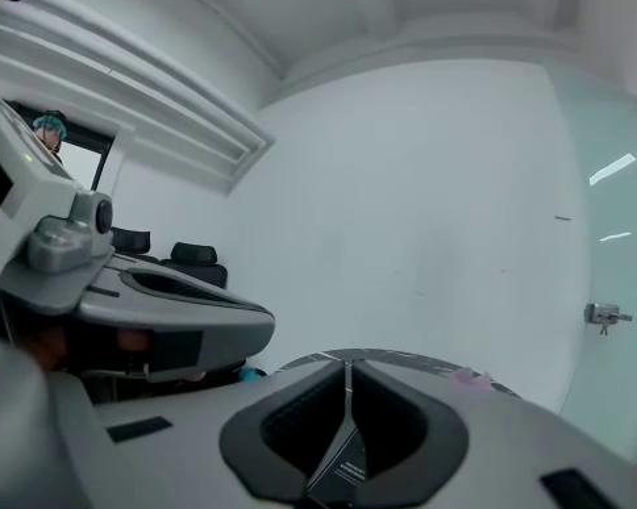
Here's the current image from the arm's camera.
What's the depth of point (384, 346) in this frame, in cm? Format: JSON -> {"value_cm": 85.9}
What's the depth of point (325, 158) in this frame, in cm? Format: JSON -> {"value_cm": 121.6}
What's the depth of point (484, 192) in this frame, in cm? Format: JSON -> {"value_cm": 70.4}
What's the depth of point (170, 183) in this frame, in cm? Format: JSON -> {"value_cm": 135.7}
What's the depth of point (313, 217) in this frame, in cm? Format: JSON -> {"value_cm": 120.2}
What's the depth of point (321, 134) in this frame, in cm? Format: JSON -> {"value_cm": 126.5}
